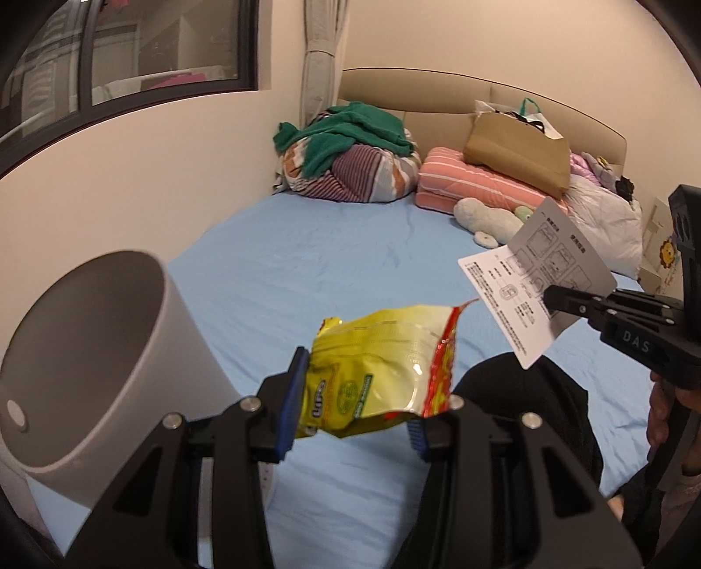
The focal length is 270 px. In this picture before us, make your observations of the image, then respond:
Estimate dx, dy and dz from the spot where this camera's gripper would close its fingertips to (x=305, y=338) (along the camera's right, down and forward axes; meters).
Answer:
(-0.087, 0.060, 0.353)

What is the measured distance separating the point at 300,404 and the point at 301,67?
1449 millimetres

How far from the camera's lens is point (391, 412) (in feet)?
0.233

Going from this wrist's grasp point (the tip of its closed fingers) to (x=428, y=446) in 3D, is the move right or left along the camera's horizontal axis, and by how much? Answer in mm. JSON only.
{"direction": "right", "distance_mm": 21}

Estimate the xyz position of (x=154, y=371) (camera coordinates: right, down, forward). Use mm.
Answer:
(-105, 45, 108)

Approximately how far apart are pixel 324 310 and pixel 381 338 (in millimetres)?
463

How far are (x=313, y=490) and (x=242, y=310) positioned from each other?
1.275ft

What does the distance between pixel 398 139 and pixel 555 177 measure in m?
0.647

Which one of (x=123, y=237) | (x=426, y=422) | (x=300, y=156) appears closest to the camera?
(x=426, y=422)

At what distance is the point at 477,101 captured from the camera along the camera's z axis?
0.982 m

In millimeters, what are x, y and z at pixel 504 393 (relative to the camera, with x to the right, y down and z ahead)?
(174, 123, 255)

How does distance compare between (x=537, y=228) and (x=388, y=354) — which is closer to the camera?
(x=388, y=354)

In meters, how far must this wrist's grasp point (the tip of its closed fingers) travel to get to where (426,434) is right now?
0.067

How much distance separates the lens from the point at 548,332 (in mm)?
159

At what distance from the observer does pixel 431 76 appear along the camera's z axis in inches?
41.12

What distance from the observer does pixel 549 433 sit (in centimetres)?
5.4

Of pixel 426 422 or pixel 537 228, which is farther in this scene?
pixel 537 228

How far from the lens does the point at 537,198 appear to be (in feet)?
2.535

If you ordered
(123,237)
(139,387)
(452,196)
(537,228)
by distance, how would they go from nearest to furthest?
(139,387)
(537,228)
(123,237)
(452,196)

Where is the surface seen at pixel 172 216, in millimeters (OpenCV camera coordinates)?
(-573, -222, 696)

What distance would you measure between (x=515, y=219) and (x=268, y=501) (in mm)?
963

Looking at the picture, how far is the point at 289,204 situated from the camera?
3.304ft

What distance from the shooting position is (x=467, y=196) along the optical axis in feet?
2.827

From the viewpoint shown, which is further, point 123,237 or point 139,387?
point 123,237

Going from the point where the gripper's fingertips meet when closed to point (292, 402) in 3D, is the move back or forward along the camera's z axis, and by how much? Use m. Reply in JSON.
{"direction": "back", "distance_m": 0.051}

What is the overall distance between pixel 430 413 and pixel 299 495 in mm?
317

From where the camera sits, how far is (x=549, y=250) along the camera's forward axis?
6.57 inches
